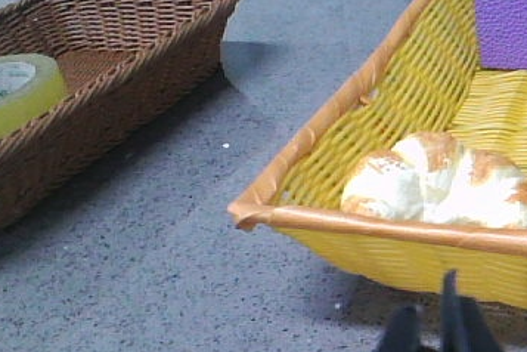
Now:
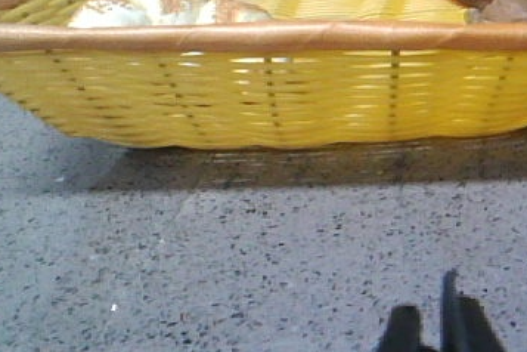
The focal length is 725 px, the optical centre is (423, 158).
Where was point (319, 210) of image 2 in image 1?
out of view
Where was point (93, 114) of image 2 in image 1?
[373, 268]
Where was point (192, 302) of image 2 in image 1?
out of view
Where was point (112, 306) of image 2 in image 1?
out of view
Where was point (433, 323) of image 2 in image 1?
on the gripper
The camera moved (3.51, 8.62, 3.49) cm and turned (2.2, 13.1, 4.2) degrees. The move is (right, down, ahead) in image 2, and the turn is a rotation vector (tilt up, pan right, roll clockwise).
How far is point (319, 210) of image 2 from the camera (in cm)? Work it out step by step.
In image 1: out of view, so can't triangulate
Depth by eye ~ 28.0 cm
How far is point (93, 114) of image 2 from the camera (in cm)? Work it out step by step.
In image 1: (373, 268)
Lens distortion: small
With the camera's turn undone = (373, 268) rotated by (-2.2, -13.1, -4.2) degrees = (210, 312)
Disparity in y = 312 - 114 = 198 px
Pixels from centre = 312 - 158 = 154 px
Depth = (focal length * move down - pixels from centre * move ahead) / disparity = (725 * 8.62 - 154 * 3.49) / 198 = (6249.5 - 537.46) / 198 = 5712.04 / 198 = 28.8 cm
